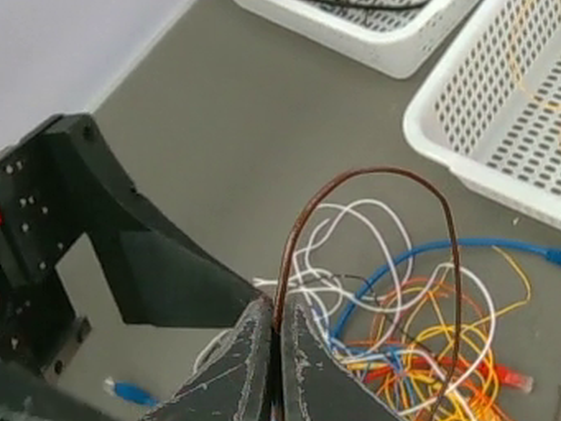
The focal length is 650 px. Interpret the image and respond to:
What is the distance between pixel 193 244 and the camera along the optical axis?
27.9 centimetres

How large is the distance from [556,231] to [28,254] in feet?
1.48

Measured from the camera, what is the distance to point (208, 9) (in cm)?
85.0

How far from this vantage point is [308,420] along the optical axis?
81mm

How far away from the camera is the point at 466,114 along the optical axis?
579mm

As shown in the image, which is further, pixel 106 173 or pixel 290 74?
pixel 290 74

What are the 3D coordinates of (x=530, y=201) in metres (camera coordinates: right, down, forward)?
(0.181, -0.006, 0.462)

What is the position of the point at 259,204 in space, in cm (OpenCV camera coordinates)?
(-2.2, -0.6, 66.4)

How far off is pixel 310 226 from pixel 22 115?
0.43 metres

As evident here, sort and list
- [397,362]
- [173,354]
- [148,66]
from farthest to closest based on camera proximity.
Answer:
[148,66]
[173,354]
[397,362]

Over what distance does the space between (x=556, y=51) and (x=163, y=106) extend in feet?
1.45

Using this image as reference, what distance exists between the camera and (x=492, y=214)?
1.893 feet

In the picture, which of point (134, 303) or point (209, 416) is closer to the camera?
point (209, 416)

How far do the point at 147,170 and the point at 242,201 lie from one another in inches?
5.30

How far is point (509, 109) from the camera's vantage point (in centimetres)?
61.5

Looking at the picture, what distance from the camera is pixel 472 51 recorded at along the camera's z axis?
0.56 m

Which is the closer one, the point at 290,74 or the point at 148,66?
the point at 290,74

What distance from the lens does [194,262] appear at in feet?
0.91

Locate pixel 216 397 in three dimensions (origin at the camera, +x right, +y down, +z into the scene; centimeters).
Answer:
(-0.9, 2.6, 9.0)

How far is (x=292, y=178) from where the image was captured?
0.67m

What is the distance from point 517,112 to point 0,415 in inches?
21.77

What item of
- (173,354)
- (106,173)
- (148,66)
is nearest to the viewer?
(106,173)
